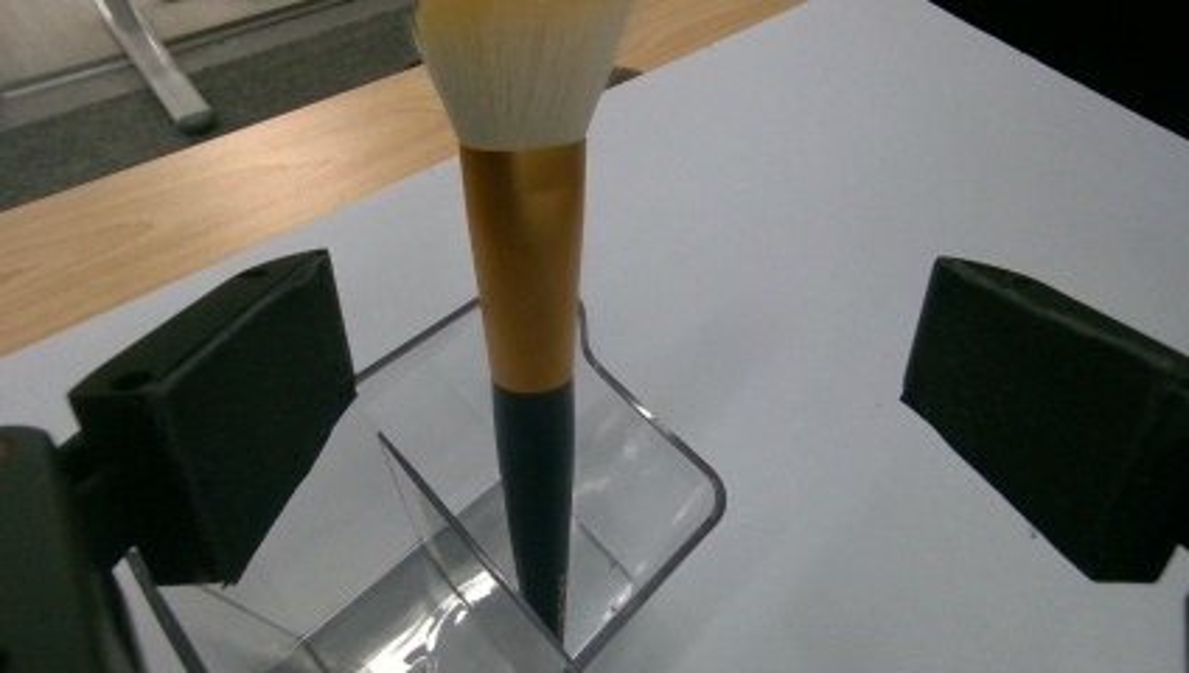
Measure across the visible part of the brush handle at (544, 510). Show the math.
Actual span ~ 1.4 cm
Edges: (508, 510), (570, 510)
Span in the image = 570 - 508 = 62 px
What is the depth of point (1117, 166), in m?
0.355
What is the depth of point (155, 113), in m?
1.214
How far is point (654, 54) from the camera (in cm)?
40.1
